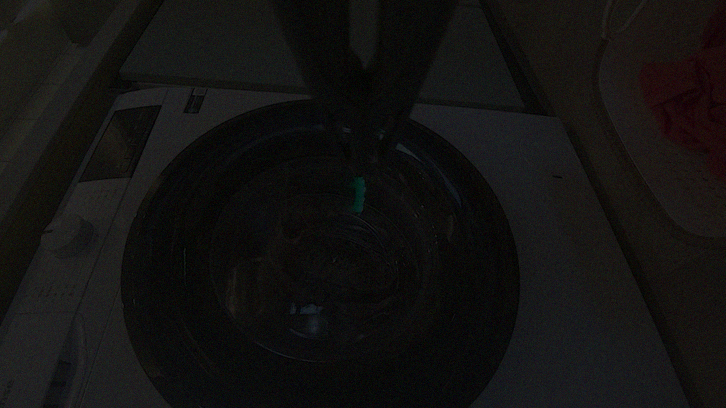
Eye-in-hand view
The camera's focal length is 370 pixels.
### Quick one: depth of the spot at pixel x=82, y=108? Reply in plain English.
Looks like 54.9 cm.

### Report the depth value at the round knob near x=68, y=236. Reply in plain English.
Its depth is about 41.7 cm.

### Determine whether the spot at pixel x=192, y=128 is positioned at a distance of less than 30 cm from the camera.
No.

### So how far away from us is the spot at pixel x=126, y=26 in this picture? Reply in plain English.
Roughly 66.4 cm.

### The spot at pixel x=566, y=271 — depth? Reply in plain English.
Somewhere near 51.9 cm.

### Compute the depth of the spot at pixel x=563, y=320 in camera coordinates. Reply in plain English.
About 47.6 cm.

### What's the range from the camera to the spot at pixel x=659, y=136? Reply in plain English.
The camera is 43.8 cm from the spot at pixel x=659, y=136.

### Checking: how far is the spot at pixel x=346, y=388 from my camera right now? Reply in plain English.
I'd estimate 38.5 cm.

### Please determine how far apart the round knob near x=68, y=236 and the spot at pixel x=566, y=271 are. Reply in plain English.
Best guess: 63.8 cm.

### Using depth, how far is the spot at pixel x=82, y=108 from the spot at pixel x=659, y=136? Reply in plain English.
About 78.7 cm, straight-line.

